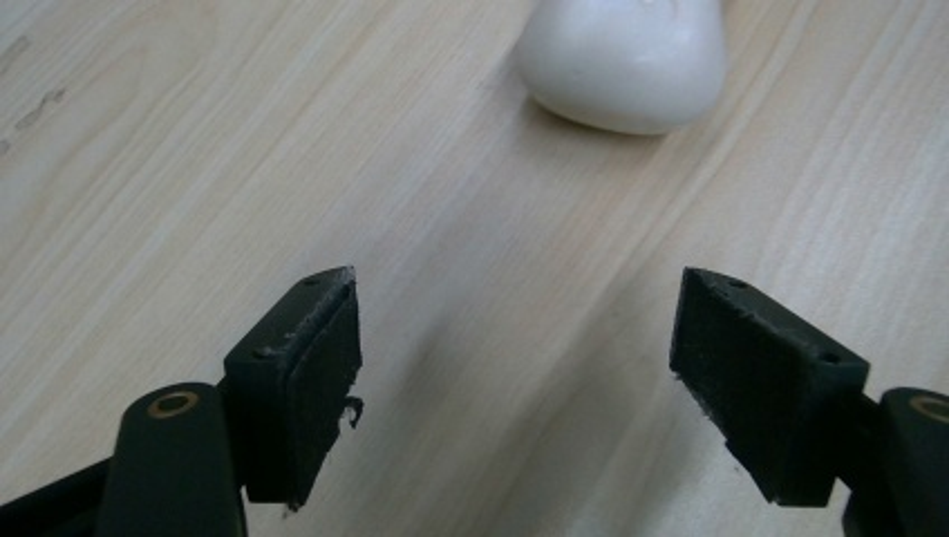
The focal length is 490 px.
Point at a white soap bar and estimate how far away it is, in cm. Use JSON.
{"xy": [621, 61], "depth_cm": 11.0}
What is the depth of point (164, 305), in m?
0.14
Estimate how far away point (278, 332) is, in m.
0.07
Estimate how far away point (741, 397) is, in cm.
7.8
